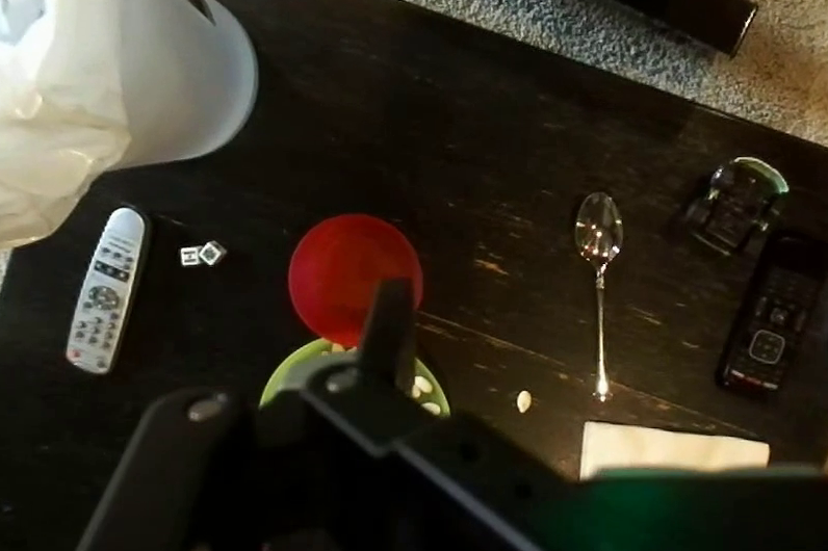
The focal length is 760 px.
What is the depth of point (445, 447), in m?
0.093
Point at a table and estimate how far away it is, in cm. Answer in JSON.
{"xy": [431, 136], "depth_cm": 70.6}
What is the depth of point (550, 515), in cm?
8.1
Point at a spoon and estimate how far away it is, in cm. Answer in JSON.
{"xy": [598, 237], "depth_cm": 69.6}
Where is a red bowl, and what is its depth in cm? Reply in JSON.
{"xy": [339, 268], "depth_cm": 71.4}
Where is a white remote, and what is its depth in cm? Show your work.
Location: (105, 294)
Edges: (84, 370), (132, 208)
Size in pixels = sqrt((132 - 84)^2 + (370 - 208)^2) = 169 px
Real size: about 17.0 cm
Distance = focal length * real size / size in pixels = 760 * 17.0 / 169 = 76.4 cm
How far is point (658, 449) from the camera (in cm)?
70.4
